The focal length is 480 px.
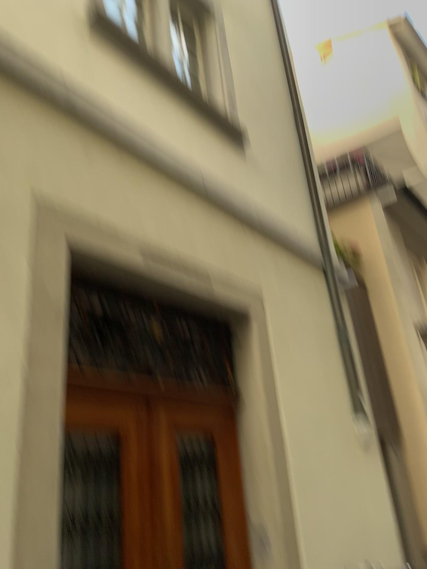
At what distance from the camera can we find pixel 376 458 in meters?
4.46

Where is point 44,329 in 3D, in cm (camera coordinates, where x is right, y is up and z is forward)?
(-76, -20, 212)

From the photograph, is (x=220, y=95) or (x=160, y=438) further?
(x=220, y=95)

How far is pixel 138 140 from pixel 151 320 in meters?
1.16

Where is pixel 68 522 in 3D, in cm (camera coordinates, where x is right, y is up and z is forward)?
(-70, -115, 230)

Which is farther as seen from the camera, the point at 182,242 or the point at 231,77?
the point at 231,77

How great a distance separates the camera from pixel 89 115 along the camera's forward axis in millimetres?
2768

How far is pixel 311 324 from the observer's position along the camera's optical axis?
436 cm

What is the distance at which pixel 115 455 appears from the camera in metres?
2.60

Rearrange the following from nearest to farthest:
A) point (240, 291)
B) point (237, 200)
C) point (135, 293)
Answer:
1. point (135, 293)
2. point (240, 291)
3. point (237, 200)

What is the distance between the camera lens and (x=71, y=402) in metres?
2.43

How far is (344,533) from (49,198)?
10.6ft

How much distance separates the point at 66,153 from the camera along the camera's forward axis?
2562mm

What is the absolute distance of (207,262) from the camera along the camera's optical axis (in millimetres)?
3279

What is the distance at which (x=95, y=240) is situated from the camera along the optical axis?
2557 mm

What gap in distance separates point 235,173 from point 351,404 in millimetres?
2379

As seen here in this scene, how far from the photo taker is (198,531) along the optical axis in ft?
9.59

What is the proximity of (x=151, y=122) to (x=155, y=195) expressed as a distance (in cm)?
58

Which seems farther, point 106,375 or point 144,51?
point 144,51

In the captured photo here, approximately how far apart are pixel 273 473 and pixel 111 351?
145 centimetres

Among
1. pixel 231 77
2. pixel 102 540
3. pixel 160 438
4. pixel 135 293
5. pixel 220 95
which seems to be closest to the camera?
pixel 102 540

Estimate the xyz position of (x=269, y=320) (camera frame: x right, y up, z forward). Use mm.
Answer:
(427, -290, 3717)

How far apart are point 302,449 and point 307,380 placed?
0.60m
